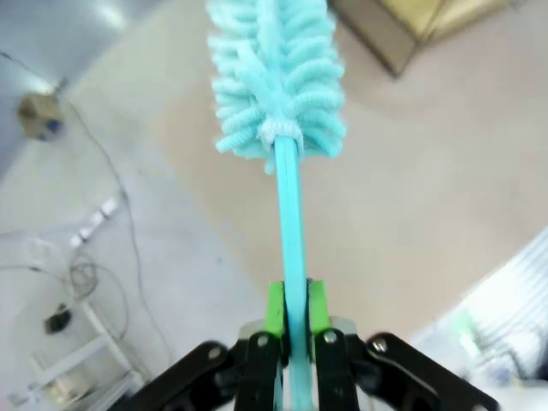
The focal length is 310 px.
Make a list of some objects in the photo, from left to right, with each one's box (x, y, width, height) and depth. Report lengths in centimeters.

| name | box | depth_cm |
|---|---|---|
| white metal frame | [13, 301, 133, 110] | 143.0 |
| small brown box | [17, 92, 46, 48] | 137.1 |
| white power strip | [69, 194, 55, 55] | 150.6 |

